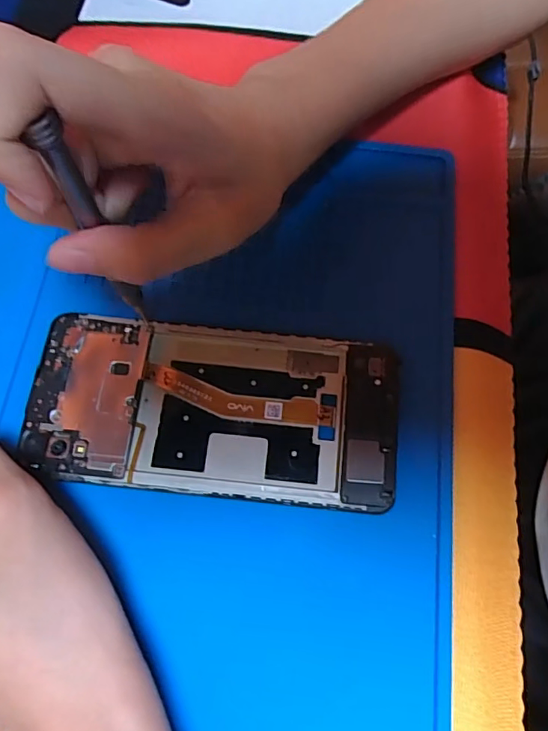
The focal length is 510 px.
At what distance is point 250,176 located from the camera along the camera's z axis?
176 millimetres

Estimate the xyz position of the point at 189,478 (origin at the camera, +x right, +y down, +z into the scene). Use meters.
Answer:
(-0.033, 0.045, 0.202)

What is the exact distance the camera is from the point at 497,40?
0.275 metres

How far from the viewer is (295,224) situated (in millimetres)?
250

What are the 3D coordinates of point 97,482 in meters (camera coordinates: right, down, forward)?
(-0.070, 0.046, 0.204)

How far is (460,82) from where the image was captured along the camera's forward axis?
28.7 centimetres

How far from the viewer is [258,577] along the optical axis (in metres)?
0.202

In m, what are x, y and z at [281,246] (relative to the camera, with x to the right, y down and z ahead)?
(0.003, -0.057, 0.245)

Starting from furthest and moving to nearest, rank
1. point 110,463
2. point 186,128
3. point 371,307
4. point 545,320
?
point 545,320 → point 371,307 → point 110,463 → point 186,128

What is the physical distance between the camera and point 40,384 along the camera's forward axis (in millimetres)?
214

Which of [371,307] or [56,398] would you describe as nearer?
[56,398]

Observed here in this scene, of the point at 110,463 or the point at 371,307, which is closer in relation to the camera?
the point at 110,463

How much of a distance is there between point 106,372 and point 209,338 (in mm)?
45

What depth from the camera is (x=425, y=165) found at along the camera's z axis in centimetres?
26.2

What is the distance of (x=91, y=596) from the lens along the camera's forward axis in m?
0.157

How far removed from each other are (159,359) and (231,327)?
34mm

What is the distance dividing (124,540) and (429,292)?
6.62 inches

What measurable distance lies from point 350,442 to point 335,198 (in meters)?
0.122

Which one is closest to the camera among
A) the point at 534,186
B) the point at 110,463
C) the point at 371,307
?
the point at 110,463

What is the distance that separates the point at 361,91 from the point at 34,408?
192 millimetres

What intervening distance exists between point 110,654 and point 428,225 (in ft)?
0.715

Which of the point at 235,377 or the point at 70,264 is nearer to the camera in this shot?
the point at 70,264

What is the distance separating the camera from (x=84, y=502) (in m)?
0.201
